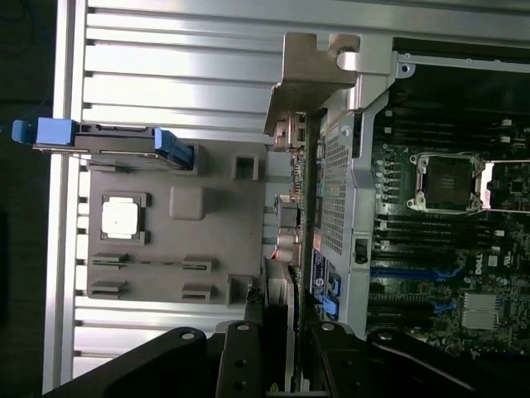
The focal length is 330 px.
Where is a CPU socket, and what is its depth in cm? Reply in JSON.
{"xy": [448, 182], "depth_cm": 40.5}
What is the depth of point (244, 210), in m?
0.414
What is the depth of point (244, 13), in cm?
41.2
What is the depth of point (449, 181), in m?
0.405
